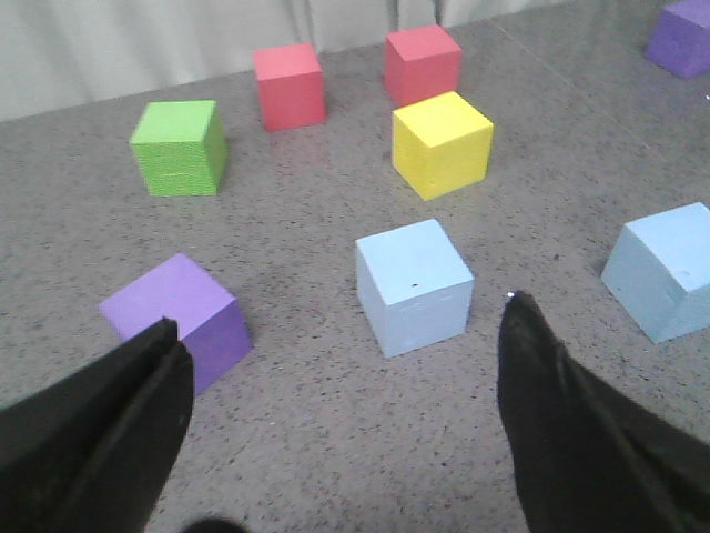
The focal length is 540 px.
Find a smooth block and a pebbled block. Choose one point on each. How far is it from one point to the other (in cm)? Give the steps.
Smooth block: pixel (414, 285), depth ≈ 33.3 cm
Pebbled block: pixel (666, 269), depth ≈ 33.5 cm
Offset across the image ≈ 15.4 cm
Depth offset = 33.5 − 33.3 = 0.2 cm
Total distance = √(offset across the image² + depth offset²) = √(15.4² + 0.2²) = 15.4 cm
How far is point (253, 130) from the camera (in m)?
0.559
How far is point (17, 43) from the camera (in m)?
0.549
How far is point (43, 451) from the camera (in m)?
0.067
